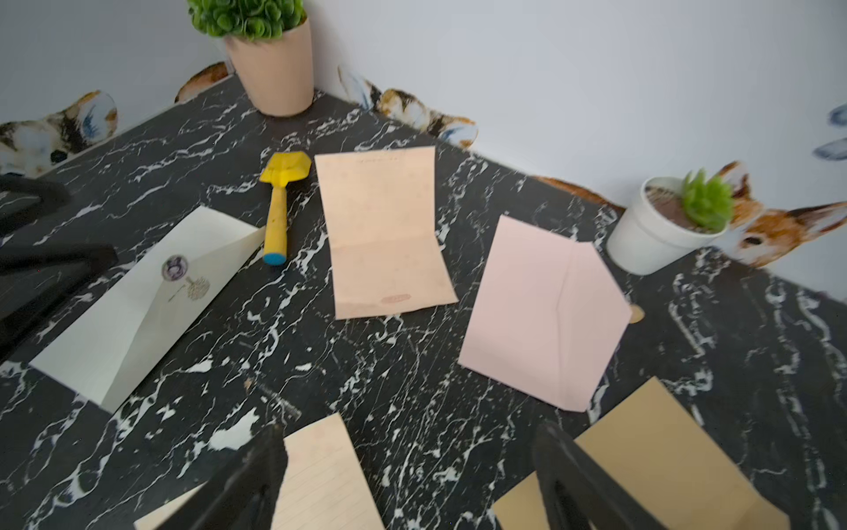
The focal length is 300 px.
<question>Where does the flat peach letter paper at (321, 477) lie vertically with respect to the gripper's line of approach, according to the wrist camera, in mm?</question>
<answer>down 134</answer>
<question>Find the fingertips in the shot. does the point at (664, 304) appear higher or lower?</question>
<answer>higher</answer>
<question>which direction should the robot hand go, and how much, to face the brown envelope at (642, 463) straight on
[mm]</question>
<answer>right 211; down 181</answer>
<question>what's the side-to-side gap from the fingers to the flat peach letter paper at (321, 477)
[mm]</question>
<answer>left 66</answer>
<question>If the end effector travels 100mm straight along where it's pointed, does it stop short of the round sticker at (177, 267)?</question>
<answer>yes</answer>
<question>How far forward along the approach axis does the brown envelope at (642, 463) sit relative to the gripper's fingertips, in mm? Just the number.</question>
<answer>107</answer>
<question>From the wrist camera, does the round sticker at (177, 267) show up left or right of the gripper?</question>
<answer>left</answer>
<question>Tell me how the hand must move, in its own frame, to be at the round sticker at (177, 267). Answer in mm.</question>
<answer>left 226; down 38; forward 189</answer>
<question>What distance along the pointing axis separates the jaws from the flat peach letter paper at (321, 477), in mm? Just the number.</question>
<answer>66</answer>
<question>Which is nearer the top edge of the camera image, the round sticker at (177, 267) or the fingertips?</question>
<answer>the round sticker at (177, 267)</answer>
